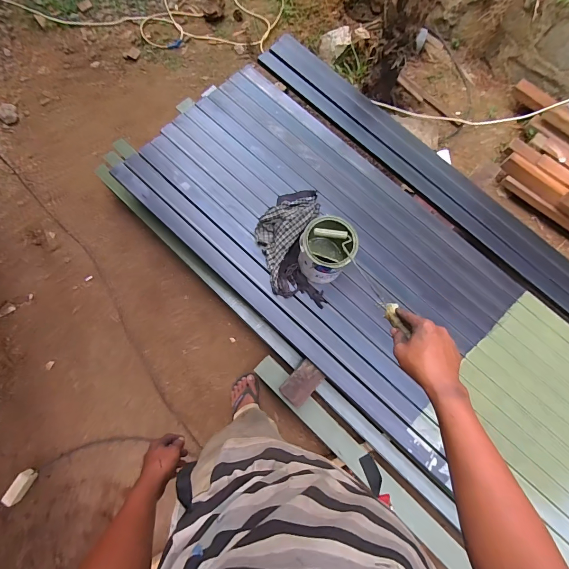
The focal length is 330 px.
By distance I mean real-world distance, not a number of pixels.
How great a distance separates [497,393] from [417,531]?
51.1cm

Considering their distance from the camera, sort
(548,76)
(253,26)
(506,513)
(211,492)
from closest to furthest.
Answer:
(506,513) < (211,492) < (548,76) < (253,26)

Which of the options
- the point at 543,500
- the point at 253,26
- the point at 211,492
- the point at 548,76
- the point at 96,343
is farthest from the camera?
the point at 253,26

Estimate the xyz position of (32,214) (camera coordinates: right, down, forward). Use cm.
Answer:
(-110.3, -30.6, 146.2)

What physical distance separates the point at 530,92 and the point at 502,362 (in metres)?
1.264

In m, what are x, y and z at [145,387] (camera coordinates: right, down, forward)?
(-0.539, 0.401, 1.298)

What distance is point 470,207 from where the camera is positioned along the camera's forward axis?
128.4cm

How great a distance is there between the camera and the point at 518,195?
5.128 ft

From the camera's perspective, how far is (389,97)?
62.36 inches

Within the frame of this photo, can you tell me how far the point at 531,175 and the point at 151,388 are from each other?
1.831 meters

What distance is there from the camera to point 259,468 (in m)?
0.477

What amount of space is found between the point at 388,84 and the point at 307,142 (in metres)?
0.553

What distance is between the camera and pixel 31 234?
4.700 ft

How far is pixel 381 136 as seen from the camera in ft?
4.490

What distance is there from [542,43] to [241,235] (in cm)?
163.4

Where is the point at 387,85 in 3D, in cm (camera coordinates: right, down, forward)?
(46.6, -90.0, 150.8)

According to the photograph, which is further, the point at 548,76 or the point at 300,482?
the point at 548,76

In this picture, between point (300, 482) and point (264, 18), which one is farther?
point (264, 18)

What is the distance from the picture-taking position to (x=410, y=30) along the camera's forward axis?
1.315 metres

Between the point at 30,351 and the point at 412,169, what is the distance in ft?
5.484

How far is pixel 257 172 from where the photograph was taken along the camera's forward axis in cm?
125.8

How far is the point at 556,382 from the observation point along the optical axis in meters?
1.146

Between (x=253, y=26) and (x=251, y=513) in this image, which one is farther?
(x=253, y=26)
